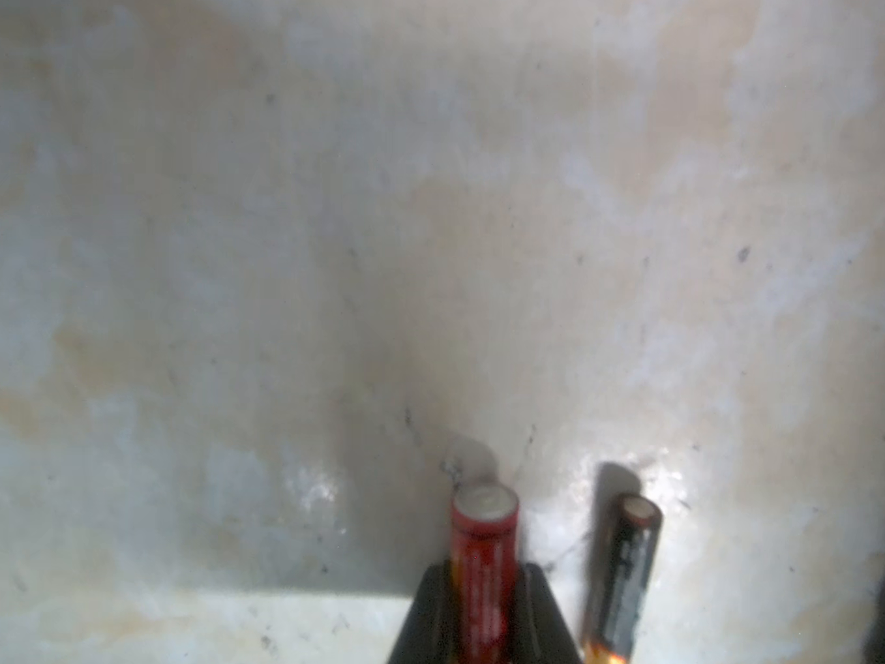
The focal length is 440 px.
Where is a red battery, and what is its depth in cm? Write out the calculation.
Location: (481, 556)
Opposite edges: (453, 577), (514, 579)
Apparent span = √((514 - 453)² + (579 - 577)²) = 61 px
Actual span ≈ 1.2 cm
Distance = focal length · actual span / apparent span = 440 · 1.2 / 61 = 8.7 cm
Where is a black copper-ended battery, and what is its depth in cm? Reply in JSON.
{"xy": [616, 603], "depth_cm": 9.1}
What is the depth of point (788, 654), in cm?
10.9
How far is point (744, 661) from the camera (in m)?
0.109
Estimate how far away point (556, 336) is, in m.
0.084
